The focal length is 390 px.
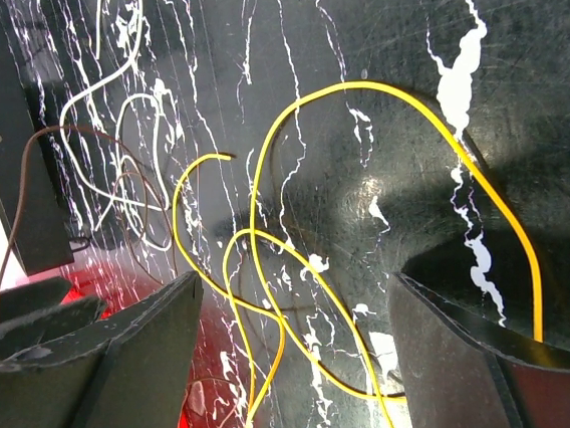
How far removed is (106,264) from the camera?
450 mm

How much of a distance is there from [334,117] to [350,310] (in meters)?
0.084

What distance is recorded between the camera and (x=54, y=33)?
1.193 feet

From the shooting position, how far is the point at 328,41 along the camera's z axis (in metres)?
0.145

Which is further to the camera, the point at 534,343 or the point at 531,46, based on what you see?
the point at 531,46

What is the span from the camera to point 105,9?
0.898 feet

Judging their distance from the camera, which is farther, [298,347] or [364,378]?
[298,347]

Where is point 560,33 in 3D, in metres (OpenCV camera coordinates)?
(0.067, -0.044, 0.094)

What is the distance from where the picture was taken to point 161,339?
10.3cm

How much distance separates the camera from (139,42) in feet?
0.822

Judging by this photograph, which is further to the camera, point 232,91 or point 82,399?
point 232,91

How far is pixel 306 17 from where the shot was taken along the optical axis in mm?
150

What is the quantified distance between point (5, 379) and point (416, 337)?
0.096 meters

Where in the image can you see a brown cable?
(80,130)

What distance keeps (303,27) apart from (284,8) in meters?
0.013

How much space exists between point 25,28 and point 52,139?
116 millimetres

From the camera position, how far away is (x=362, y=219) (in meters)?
0.155

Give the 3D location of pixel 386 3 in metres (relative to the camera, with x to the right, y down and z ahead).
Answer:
(0.032, -0.066, 0.125)
